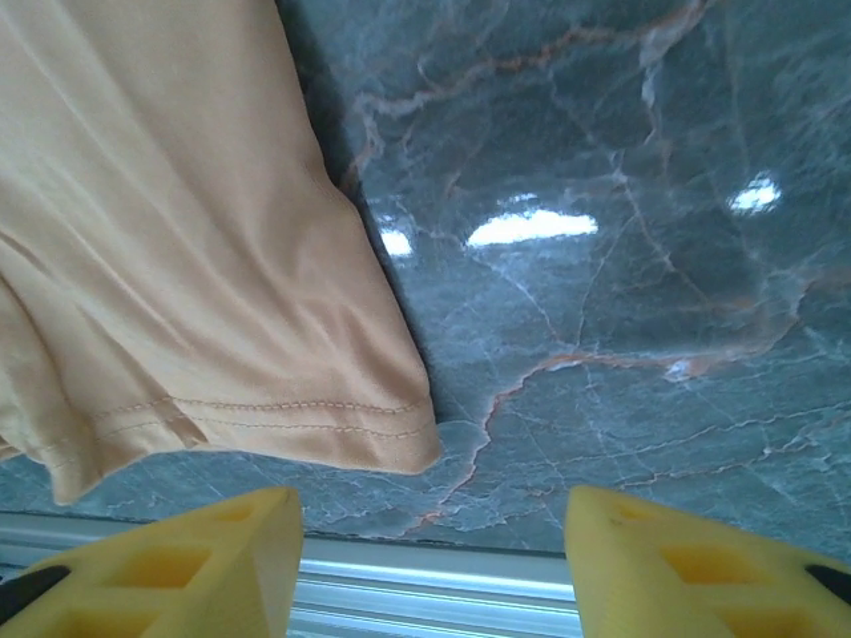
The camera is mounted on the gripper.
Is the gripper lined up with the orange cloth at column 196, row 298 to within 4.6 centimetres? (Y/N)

N

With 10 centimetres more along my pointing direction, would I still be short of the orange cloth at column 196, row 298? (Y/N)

N

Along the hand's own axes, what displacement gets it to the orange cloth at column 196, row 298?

5.8 centimetres left / 2.1 centimetres up / 4.7 centimetres forward

